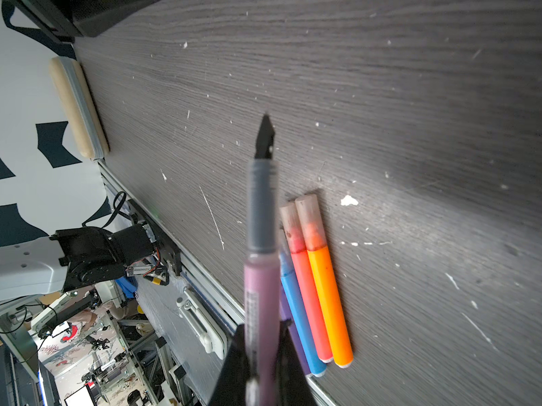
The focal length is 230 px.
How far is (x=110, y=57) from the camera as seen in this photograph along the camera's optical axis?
0.323 meters

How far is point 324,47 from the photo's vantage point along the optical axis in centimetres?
12.8

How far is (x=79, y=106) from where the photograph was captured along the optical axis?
1.403 feet

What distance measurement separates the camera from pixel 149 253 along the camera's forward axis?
0.415 metres

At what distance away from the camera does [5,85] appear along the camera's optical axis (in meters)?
0.425

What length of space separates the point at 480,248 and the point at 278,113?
133 millimetres

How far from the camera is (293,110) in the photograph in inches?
6.03

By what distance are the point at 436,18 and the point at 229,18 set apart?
5.10 inches

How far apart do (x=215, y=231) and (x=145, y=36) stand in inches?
8.62

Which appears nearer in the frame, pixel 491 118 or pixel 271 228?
pixel 271 228

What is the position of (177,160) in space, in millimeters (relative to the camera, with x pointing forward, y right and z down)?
(287, -120, -51)

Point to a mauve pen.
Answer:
(259,281)

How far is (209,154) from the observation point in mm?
234

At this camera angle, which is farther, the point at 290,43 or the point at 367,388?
the point at 367,388

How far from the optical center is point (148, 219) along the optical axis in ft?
1.433

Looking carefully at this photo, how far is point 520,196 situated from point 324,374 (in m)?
0.207

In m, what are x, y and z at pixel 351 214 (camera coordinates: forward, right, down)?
(0.150, 0.052, 0.007)

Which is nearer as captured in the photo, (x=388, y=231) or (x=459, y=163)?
(x=459, y=163)
